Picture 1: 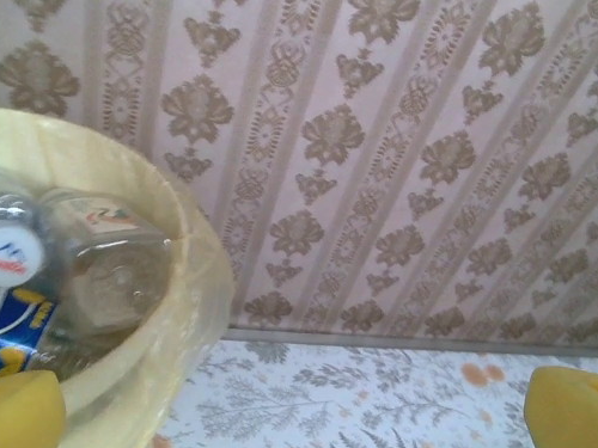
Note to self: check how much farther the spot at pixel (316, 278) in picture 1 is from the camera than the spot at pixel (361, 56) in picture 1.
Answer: Estimated 18.0 cm.
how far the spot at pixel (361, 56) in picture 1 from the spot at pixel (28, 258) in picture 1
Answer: I get 33.6 cm.
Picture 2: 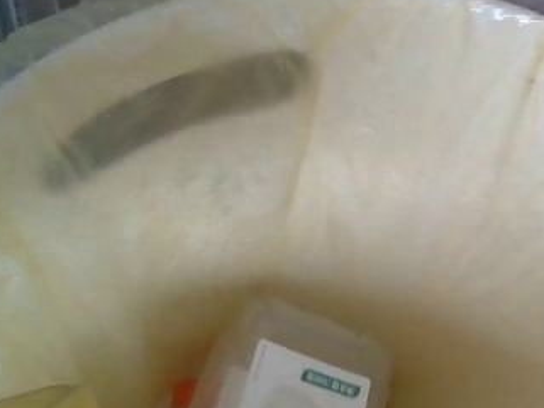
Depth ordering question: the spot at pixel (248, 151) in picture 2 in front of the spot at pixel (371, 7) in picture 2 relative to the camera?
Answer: No
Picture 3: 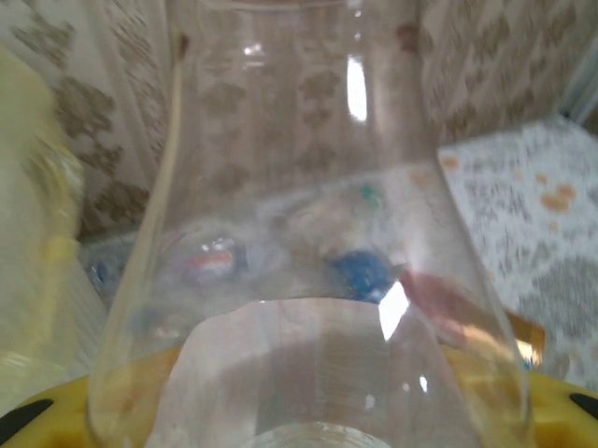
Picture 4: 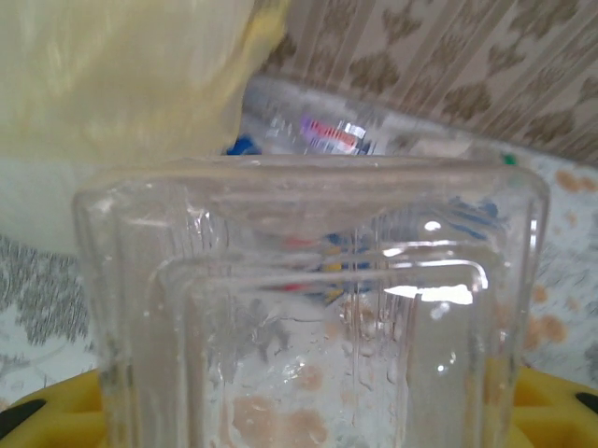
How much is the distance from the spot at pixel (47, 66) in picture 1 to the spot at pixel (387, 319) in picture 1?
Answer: Approximately 54.4 cm.
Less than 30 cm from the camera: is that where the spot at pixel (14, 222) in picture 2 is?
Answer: Yes
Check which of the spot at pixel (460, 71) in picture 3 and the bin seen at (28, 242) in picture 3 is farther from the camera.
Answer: That's the spot at pixel (460, 71) in picture 3.
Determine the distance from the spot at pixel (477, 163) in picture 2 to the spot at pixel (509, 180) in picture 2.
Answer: Best guess: 1.4 cm.
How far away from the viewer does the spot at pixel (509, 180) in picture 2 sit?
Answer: The spot at pixel (509, 180) in picture 2 sits about 24.5 cm away.
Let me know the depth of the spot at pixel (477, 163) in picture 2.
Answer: The camera is 24.5 cm from the spot at pixel (477, 163) in picture 2.
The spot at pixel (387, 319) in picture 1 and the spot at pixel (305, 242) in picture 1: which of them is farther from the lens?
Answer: The spot at pixel (387, 319) in picture 1, it's more distant.
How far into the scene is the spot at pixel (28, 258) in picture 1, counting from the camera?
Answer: About 23.2 cm from the camera.
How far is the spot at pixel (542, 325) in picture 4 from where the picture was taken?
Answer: It's roughly 38.9 cm from the lens.
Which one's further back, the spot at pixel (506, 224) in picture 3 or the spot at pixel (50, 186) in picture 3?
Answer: The spot at pixel (506, 224) in picture 3, it's more distant.
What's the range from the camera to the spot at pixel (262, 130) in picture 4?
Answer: 40.5 cm from the camera.
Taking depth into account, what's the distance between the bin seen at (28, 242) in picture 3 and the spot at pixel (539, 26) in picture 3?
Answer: Just about 71.1 cm.
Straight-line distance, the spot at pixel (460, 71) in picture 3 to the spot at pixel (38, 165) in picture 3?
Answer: ~57.9 cm
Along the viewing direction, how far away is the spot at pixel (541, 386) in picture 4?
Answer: 6.6 cm or so.
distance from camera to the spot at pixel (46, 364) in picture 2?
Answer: It's roughly 22.8 cm from the lens.
